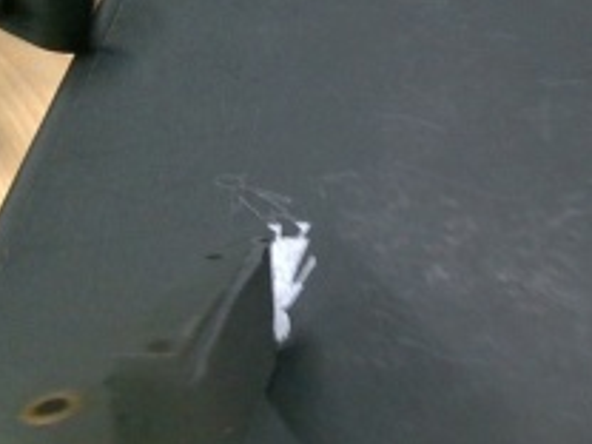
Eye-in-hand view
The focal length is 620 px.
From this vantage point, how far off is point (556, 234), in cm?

9.1

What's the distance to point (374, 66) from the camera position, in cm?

13.5

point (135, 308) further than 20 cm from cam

no

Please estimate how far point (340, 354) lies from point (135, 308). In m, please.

0.041

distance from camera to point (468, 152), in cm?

10.7

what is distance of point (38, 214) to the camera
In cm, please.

14.5

